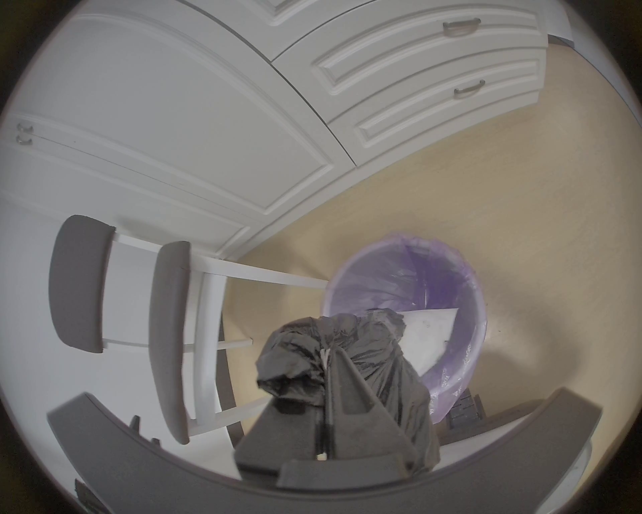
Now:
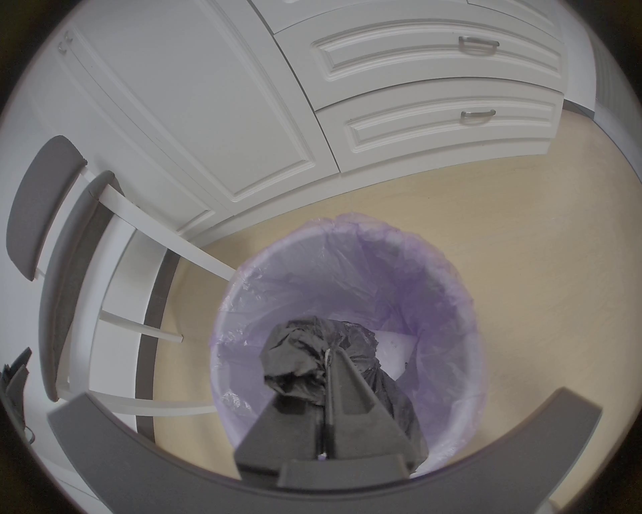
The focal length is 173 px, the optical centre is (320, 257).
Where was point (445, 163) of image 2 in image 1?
[446, 134]
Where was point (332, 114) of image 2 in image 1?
[342, 122]
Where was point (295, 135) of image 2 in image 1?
[312, 147]
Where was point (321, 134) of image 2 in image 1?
[334, 140]
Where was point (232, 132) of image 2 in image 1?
[254, 159]
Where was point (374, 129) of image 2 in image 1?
[380, 124]
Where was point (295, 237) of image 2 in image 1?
[365, 254]
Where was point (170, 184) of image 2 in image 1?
[203, 217]
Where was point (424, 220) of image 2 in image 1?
[438, 194]
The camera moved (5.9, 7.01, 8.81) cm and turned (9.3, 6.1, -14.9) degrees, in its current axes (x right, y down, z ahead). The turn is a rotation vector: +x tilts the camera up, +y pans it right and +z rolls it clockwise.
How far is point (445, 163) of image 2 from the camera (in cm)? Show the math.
Same point in image 1: (446, 134)
Lens distortion: too large to triangulate
Depth by eye ≈ 40.8 cm
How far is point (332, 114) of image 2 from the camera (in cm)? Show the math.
Same point in image 1: (342, 122)
Lens distortion: too large to triangulate
Depth by eye ≈ 31.6 cm
